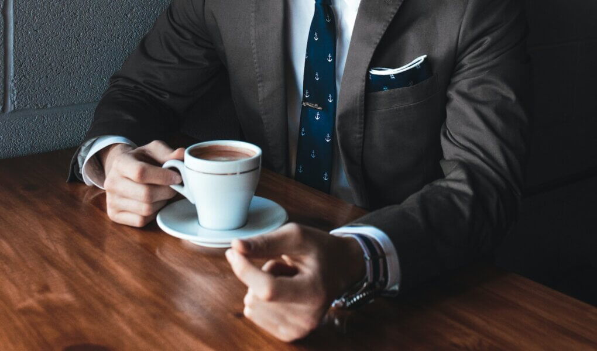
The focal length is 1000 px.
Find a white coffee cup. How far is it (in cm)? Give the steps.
Pixel: (219, 182)
Edges: (211, 141), (227, 230)
Span in pixels = √((227 - 211)² + (230 - 141)²) = 90 px
True span ≈ 9.9 cm
Distance from the camera = focal length × true span / span in pixels = 1000 × 9.9 / 90 = 110.0 cm
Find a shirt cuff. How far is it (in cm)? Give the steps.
Pixel: (386, 251)
Edges: (356, 226), (400, 278)
Span in pixels = √((400 - 356)² + (278 - 226)²) = 68 px
True span ≈ 7.1 cm
Distance from the camera = focal length × true span / span in pixels = 1000 × 7.1 / 68 = 104.4 cm
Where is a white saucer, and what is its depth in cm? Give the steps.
Pixel: (201, 236)
Edges: (158, 225), (287, 219)
Span in pixels = √((287 - 158)² + (225 - 219)²) = 129 px
True span ≈ 14.7 cm
Distance from the camera = focal length × true span / span in pixels = 1000 × 14.7 / 129 = 114.0 cm
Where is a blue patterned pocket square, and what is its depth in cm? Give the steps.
Pixel: (398, 76)
Edges: (367, 84), (430, 67)
Span in pixels = √((430 - 367)² + (84 - 67)²) = 65 px
True span ≈ 8.7 cm
Distance from the camera = focal length × true span / span in pixels = 1000 × 8.7 / 65 = 133.8 cm
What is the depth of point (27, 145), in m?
1.452
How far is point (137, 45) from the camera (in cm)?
154.4
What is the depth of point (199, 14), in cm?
151.2
